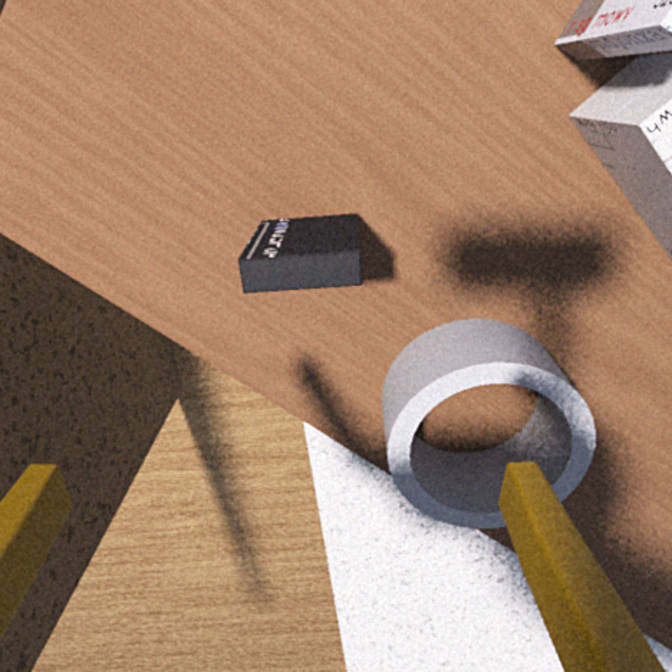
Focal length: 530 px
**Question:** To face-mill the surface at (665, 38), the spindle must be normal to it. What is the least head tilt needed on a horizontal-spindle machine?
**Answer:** 0 degrees

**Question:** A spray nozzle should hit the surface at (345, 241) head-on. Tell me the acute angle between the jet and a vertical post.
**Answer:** 90 degrees

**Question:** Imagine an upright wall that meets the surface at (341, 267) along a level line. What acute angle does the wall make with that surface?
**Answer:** 90 degrees

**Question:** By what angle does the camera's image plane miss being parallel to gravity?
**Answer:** 64 degrees

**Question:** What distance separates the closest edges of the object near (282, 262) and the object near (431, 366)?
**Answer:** 6.1 cm

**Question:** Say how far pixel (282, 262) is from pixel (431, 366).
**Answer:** 9.3 cm

